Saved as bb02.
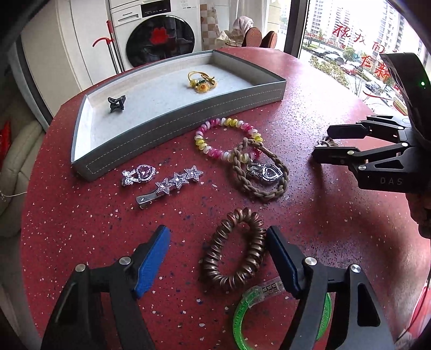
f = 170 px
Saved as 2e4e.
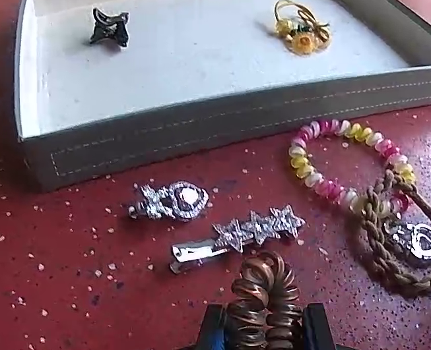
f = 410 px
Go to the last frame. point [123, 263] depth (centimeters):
16.9
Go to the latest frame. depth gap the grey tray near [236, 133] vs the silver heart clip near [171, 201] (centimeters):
3.0
